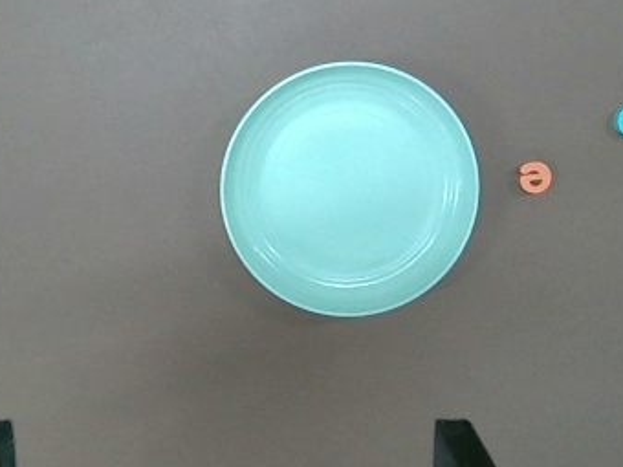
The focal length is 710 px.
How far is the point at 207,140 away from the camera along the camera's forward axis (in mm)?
556

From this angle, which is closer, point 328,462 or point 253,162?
point 253,162

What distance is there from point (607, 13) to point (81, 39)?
0.412 meters

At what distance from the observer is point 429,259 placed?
566 mm

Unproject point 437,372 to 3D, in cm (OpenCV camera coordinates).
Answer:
(10.3, 11.3, 60.4)

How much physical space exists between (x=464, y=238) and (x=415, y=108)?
0.107 meters

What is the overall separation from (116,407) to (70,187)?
0.187m

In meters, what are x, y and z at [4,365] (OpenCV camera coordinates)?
(-0.254, 0.109, 0.583)

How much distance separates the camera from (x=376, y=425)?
0.610m

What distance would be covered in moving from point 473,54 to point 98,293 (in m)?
0.356

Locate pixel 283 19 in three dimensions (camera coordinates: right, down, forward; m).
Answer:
(-0.022, -0.167, 0.540)

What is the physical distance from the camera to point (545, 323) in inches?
23.65

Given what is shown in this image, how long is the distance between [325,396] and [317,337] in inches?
1.99

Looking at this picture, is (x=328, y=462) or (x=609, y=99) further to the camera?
(x=328, y=462)

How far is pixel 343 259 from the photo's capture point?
1.884ft

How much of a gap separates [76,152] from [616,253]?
443 mm

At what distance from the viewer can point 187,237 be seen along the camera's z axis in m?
0.570

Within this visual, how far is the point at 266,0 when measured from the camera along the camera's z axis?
0.536 m

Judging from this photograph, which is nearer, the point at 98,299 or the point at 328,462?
the point at 98,299

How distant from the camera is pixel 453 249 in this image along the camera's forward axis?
0.558m

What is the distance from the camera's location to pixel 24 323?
1.893 ft
